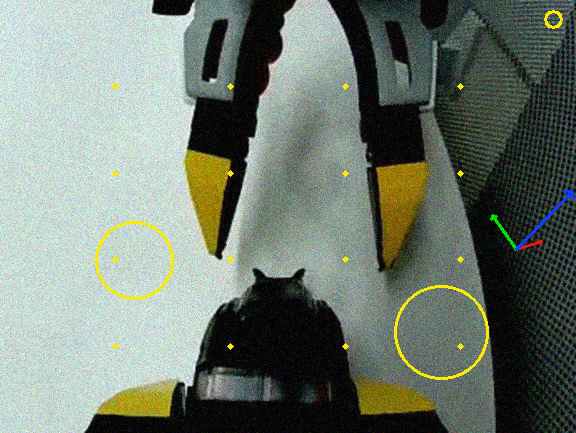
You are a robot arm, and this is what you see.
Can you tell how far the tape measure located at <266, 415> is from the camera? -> approximately 7.5 cm
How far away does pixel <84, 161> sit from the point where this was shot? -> approximately 22.3 cm
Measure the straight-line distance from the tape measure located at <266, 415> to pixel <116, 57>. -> approximately 33.1 cm
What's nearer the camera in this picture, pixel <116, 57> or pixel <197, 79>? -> pixel <197, 79>
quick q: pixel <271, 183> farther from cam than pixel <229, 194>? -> yes
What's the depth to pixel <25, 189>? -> approximately 21.1 cm
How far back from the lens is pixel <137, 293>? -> approximately 17.7 cm
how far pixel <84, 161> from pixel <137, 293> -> approximately 11.3 cm
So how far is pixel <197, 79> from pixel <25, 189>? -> approximately 17.8 cm
